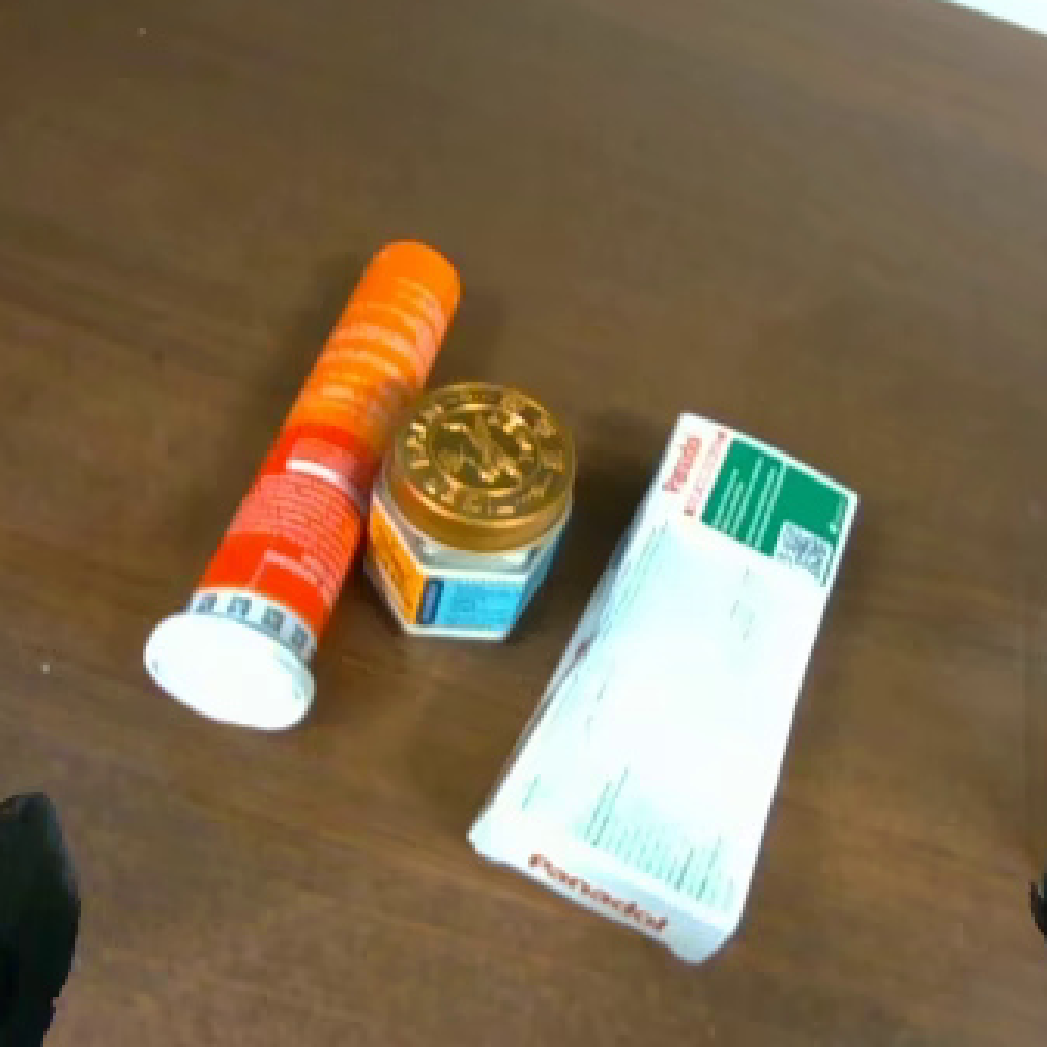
Q: If the arm picks up objects in order from the right of the image to the left, which does it grab first, the orange bottle near column 231, row 647 or the gold-capped jar?
(A) the orange bottle
(B) the gold-capped jar
A: (B)
Q: To centre the orange bottle near column 231, row 647 in the frame, would a right or left pan of the camera help?
(A) left
(B) right
A: (A)
